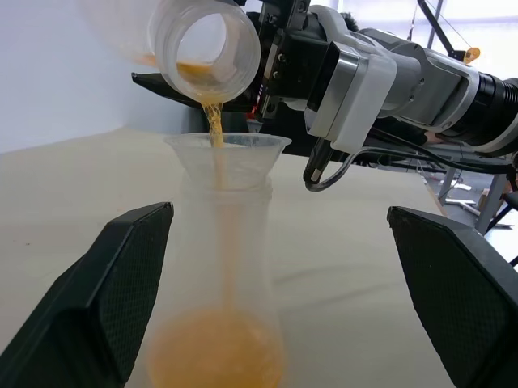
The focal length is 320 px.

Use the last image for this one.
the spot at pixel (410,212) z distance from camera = 3.6 in
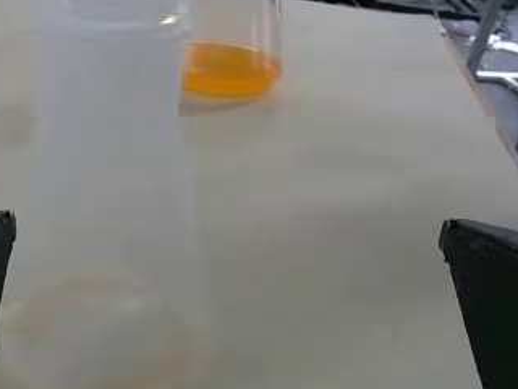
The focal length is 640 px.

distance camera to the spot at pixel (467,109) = 21.1 in
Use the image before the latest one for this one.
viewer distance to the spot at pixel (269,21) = 6.8 in
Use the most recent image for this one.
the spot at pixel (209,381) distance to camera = 8.9 in
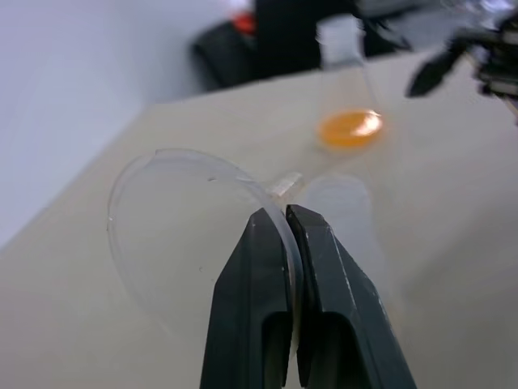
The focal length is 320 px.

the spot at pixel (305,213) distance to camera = 3.3 in
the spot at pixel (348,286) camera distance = 2.4 in
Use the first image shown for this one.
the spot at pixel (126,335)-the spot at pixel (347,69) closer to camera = the spot at pixel (126,335)
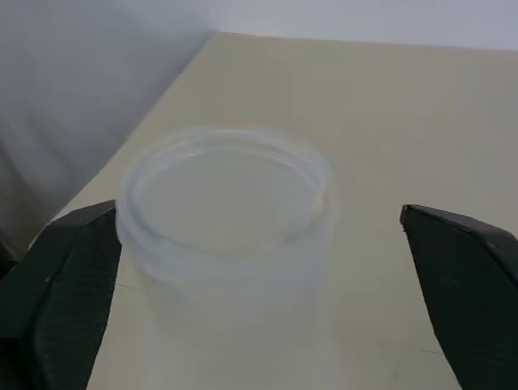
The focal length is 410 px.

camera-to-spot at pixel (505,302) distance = 2.7 in
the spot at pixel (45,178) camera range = 33.3 in
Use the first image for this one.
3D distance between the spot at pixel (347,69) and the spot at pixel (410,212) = 3.6 in
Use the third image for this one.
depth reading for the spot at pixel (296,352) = 2.8 in
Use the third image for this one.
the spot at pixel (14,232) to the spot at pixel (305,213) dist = 24.9 in
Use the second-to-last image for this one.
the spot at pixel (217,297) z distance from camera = 2.4 in
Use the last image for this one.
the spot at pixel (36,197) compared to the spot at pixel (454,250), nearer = the spot at pixel (454,250)
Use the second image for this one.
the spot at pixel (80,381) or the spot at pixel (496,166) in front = the spot at pixel (80,381)
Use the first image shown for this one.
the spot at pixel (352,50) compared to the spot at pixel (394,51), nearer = the spot at pixel (352,50)
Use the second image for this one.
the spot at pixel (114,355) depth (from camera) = 8.9 in
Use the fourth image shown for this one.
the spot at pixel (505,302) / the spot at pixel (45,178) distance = 36.5 in
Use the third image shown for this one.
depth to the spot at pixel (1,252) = 20.8 in
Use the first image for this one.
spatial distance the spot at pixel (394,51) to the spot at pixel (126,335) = 9.2 in
